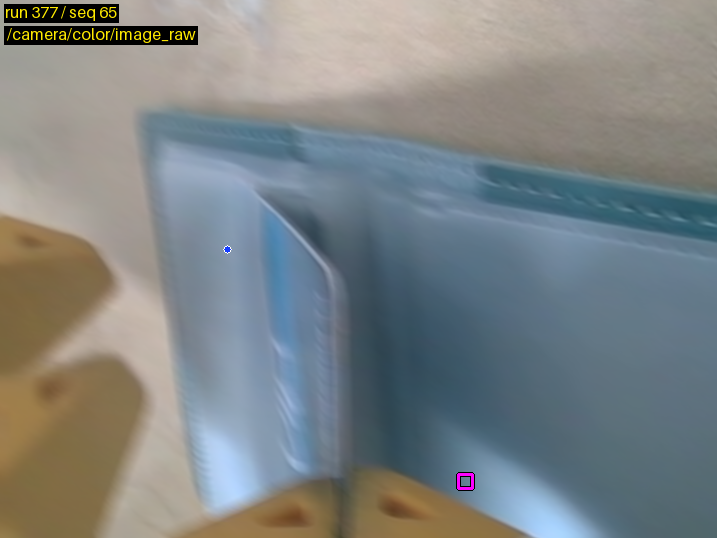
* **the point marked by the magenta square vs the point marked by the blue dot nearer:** point marked by the magenta square
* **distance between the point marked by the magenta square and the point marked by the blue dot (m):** 0.062
